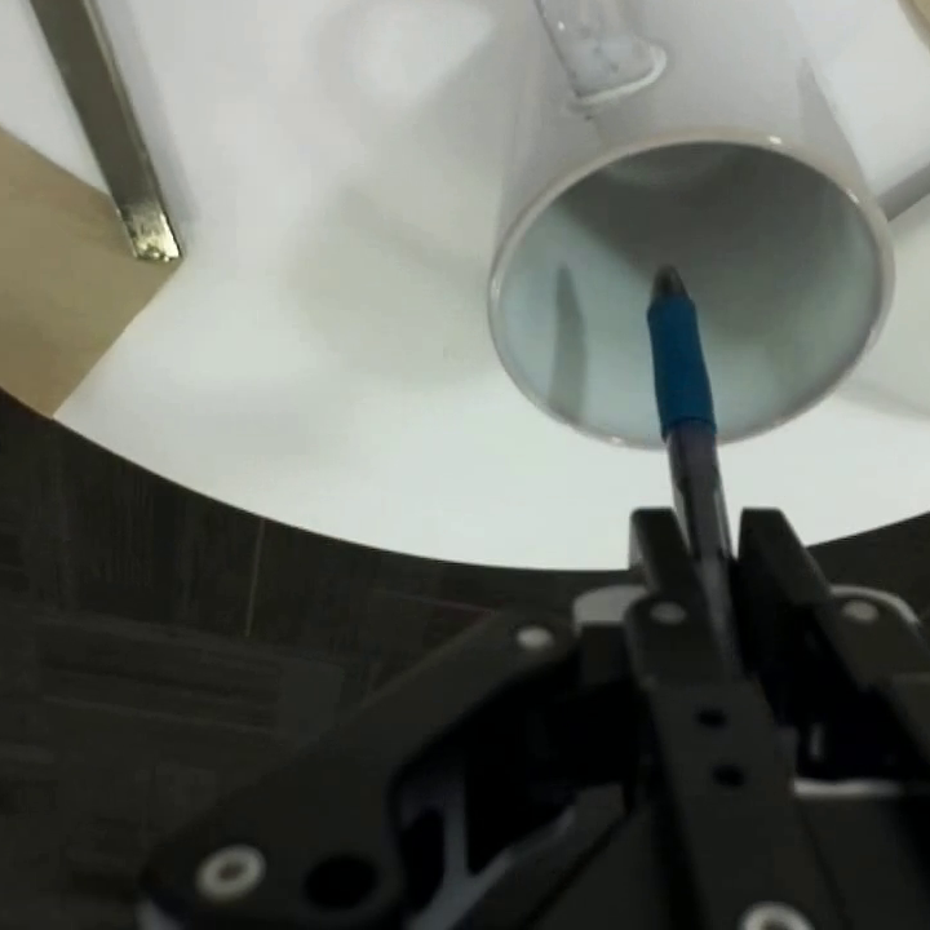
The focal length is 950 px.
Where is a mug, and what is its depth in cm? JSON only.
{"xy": [683, 165], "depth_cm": 30.8}
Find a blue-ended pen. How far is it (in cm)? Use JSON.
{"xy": [672, 314], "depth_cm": 20.5}
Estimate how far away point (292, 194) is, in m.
0.330
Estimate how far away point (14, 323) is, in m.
0.372
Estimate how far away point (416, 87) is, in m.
0.301
